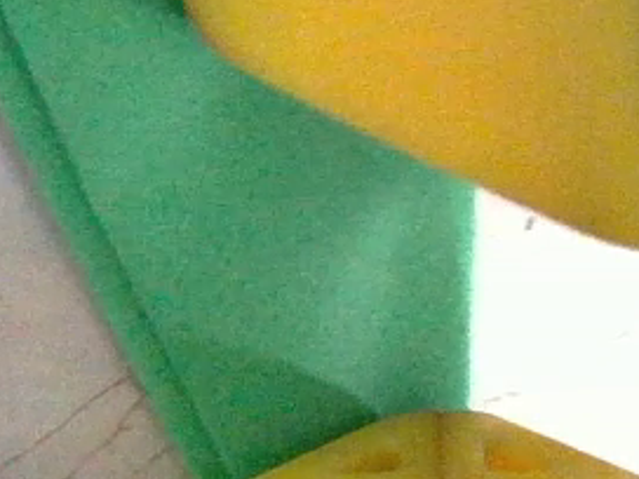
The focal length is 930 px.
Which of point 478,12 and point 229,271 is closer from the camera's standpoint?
point 478,12

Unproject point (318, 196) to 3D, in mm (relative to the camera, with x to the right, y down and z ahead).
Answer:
(0, -4, 84)

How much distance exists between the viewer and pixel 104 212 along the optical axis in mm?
74

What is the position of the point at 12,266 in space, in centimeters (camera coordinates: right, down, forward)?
(-2.2, 0.2, 7.1)

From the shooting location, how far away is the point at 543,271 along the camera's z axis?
0.347 feet

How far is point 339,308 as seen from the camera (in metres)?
0.089

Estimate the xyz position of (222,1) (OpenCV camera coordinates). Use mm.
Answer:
(-7, -17, 64)

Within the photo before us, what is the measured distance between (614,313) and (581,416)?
1.4cm

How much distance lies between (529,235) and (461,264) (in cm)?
1.1

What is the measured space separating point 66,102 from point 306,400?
36mm

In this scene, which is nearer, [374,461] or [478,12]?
[478,12]

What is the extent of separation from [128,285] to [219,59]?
1.9 centimetres

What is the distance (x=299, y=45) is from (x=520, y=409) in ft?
0.211

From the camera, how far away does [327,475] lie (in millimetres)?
81

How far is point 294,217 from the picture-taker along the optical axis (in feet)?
0.273

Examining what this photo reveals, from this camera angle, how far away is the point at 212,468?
8.5 centimetres

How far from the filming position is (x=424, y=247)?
9.3 cm

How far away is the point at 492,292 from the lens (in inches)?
3.99

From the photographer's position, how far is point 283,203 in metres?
0.082

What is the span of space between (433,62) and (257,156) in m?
0.031
